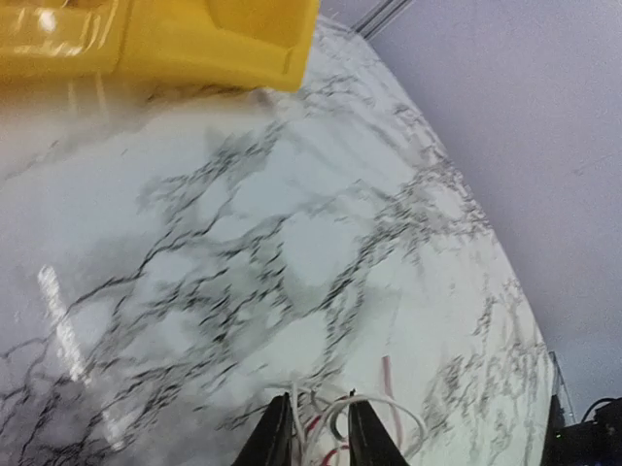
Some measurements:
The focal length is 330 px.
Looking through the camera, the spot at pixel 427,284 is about 0.272 m away.
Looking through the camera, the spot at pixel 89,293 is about 0.103 m away.
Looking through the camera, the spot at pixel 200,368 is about 0.120 m away.
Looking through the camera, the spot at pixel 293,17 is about 0.178 m away.
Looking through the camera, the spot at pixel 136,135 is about 0.149 m away.
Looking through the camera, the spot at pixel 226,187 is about 0.176 m away.
